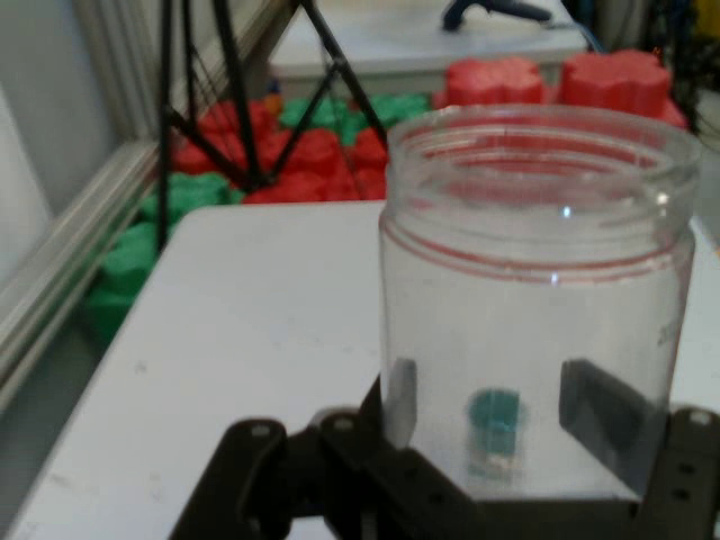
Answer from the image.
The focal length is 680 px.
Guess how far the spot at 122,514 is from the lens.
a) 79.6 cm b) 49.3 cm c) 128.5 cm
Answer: b
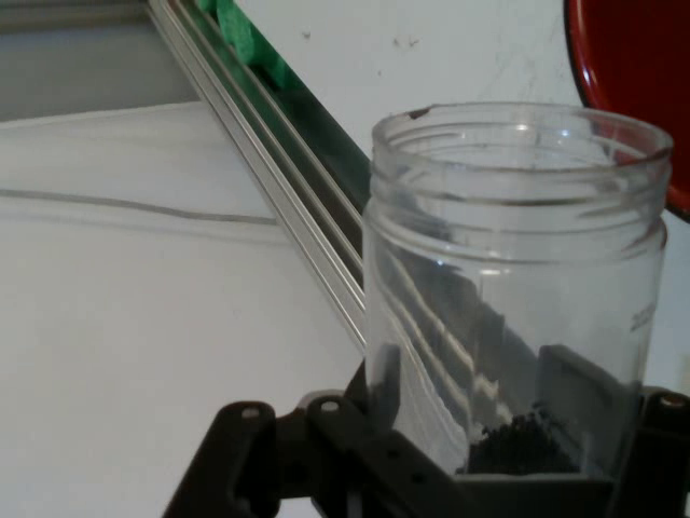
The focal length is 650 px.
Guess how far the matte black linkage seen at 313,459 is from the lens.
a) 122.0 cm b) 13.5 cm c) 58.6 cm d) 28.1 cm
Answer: b
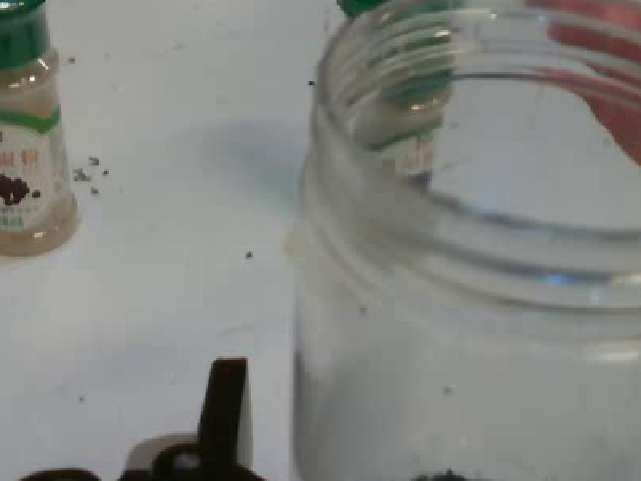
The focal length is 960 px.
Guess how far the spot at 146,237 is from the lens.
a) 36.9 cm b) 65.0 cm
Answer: a
